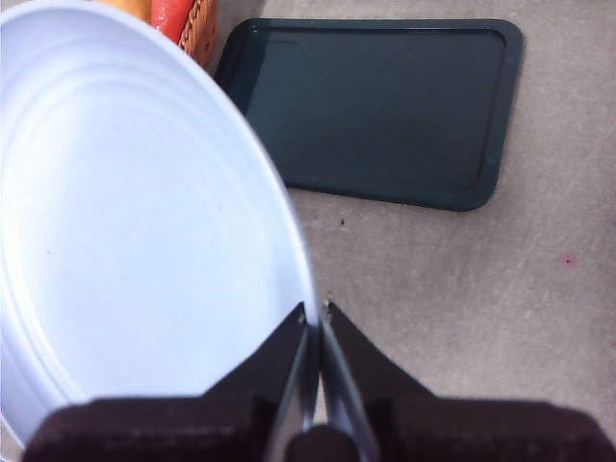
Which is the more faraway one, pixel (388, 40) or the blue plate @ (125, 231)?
Pixel (388, 40) is the more distant one.

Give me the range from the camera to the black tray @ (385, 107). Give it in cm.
The depth is 36.3 centimeters.

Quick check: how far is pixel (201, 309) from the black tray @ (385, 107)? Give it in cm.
That's roughly 25.9 centimeters.

